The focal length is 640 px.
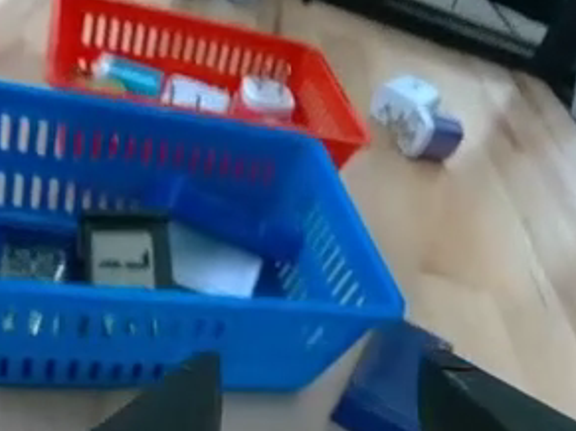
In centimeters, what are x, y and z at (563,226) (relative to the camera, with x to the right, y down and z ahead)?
(19.2, 0.8, 45.5)

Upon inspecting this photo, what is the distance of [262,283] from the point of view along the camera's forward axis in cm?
27.9

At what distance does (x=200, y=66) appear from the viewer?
38.1 cm

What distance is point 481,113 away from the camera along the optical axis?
0.586 meters

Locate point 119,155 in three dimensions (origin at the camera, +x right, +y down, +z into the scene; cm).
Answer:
(-7.1, -2.5, 27.2)

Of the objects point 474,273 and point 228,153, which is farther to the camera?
point 474,273

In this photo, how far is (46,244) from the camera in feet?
0.813

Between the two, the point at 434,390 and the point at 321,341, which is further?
the point at 321,341

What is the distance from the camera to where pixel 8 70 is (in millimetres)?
367

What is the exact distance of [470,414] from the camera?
8.3 cm

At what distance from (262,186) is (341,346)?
0.099m

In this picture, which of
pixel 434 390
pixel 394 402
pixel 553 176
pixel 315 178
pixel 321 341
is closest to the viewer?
pixel 434 390

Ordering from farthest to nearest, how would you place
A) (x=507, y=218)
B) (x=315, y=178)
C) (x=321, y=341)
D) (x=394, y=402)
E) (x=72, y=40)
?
(x=507, y=218)
(x=72, y=40)
(x=315, y=178)
(x=394, y=402)
(x=321, y=341)

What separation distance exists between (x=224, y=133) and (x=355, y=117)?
80mm

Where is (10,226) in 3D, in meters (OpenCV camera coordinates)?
(-0.108, 0.004, 0.244)

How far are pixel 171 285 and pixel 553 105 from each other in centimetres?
56.6

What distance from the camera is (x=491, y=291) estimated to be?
0.354 metres

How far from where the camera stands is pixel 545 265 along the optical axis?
15.77 inches

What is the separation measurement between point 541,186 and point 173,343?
1.246 feet

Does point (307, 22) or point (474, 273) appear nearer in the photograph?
point (474, 273)

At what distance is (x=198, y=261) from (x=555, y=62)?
23.75 inches

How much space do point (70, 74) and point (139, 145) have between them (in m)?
0.097

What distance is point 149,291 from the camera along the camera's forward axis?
18.2 centimetres
